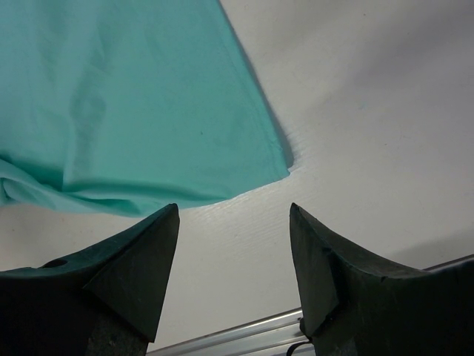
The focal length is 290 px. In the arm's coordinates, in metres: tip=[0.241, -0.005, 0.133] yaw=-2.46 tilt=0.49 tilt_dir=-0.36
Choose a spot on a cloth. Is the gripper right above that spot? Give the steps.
Cloth: pixel (134, 110)
Spot straight below the gripper: (275, 137)
Error right in the image ≈ -0.137 m
Error up in the image ≈ 0.017 m
Image right, in the arm's axes = (cos(yaw), sin(yaw)) = (cos(-2.46), sin(-2.46)) = (-0.777, -0.630)
Image up, in the arm's axes = (-sin(yaw), cos(yaw)) = (0.630, -0.777)
Move = error right × image right + error up × image up = -0.137 × (-0.777, -0.630) + 0.017 × (0.630, -0.777) = (0.117, 0.073) m
Target = tip + move = (0.241, -0.005) + (0.117, 0.073) = (0.358, 0.068) m
Length of the move = √(0.117² + 0.073²) = 0.138 m
Lined up (within 0.02 m)? 0.138 ≥ 0.02, so no
